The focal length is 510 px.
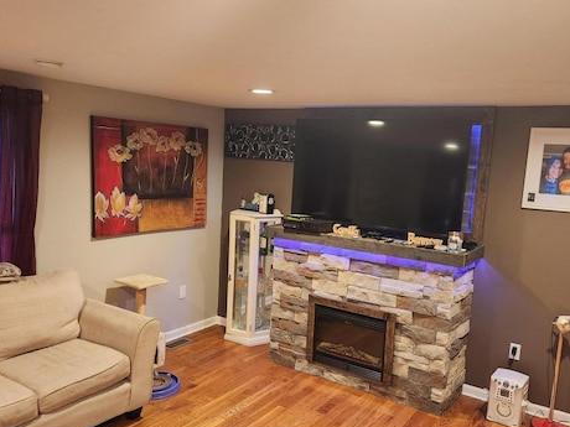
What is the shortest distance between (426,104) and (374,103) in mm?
376

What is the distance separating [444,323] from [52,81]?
10.4 ft

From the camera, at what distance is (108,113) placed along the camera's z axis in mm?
3937

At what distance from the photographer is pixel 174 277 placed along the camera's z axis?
4.67 meters

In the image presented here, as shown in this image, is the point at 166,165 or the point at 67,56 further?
the point at 166,165

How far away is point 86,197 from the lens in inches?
152

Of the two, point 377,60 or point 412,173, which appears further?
point 412,173

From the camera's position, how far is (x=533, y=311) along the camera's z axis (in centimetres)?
356

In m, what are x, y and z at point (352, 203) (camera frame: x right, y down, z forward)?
(0.54, -0.08, 4.07)

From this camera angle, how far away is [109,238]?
405cm

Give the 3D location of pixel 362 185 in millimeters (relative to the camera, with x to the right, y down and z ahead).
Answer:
(605, -219, 3990)

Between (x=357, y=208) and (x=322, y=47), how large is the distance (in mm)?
2113

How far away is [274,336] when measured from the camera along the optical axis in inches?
170

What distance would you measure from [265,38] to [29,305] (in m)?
2.27

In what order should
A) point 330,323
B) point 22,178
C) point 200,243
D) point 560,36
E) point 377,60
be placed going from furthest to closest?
1. point 200,243
2. point 330,323
3. point 22,178
4. point 377,60
5. point 560,36

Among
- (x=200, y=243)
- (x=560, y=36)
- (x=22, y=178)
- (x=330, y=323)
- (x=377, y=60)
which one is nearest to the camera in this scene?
(x=560, y=36)

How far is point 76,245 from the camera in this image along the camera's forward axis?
151 inches

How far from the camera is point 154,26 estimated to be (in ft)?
6.23

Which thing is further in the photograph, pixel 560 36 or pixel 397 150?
pixel 397 150

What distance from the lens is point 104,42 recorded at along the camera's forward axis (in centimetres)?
222

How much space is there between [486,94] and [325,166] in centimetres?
143

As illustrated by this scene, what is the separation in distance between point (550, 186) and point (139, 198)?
10.1 feet

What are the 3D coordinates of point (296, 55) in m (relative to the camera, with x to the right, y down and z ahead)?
(0.05, -0.68, 2.25)
